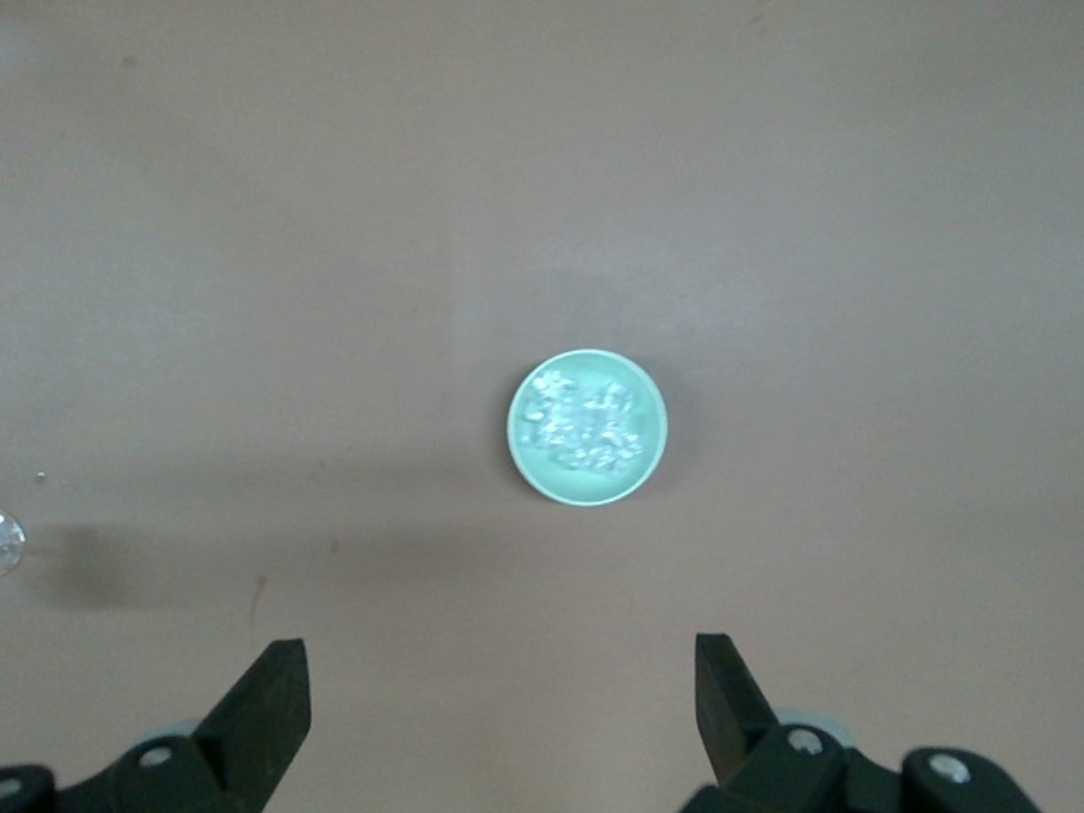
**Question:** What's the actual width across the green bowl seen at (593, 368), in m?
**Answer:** 0.139 meters

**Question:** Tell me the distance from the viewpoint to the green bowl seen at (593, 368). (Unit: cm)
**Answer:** 59.3 centimeters

